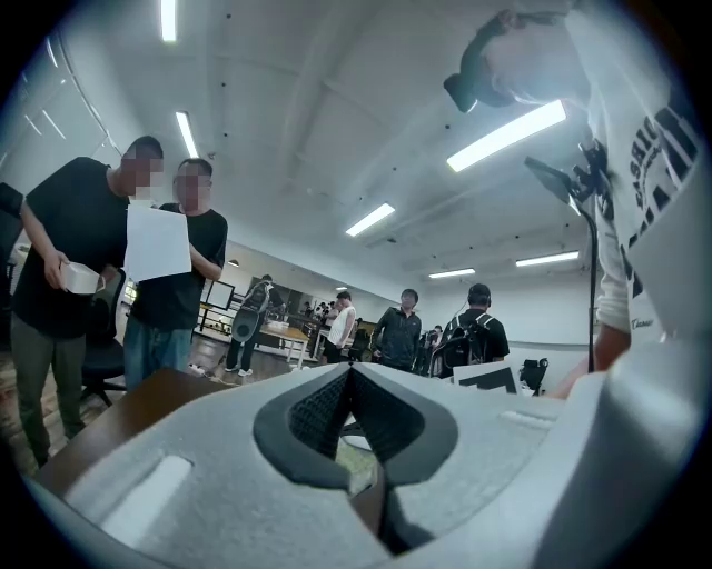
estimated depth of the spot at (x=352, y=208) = 3.6 m
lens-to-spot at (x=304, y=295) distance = 5.9 m
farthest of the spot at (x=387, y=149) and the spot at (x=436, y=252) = the spot at (x=436, y=252)
